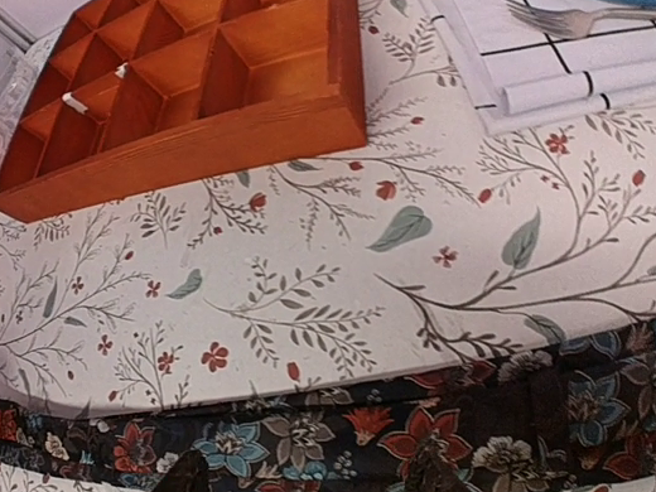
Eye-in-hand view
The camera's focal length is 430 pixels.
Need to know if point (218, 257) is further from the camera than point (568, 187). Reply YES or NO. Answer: YES
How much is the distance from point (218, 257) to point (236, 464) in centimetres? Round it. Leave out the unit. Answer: 12
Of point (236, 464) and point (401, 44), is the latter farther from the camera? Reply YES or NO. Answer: YES
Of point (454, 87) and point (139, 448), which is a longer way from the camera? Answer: point (454, 87)
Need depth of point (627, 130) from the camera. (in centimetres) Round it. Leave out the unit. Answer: 19
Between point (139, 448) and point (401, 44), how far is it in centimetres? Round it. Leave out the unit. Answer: 29
